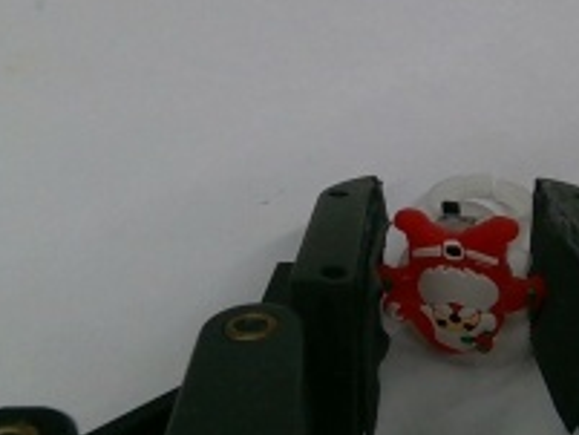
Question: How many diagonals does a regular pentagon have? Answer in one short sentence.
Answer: A regular pentagon has five diagonals.

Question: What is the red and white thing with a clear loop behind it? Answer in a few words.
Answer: A small Santa Claus figure

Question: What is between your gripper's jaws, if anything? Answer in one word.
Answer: Santa

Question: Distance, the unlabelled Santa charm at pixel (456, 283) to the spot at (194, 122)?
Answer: 7.4 cm.

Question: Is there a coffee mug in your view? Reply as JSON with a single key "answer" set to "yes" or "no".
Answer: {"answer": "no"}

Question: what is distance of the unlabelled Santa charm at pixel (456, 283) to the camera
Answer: 8.5 cm.

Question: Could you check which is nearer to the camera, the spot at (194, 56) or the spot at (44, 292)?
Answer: The spot at (44, 292).

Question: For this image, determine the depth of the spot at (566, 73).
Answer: 13.0 cm.

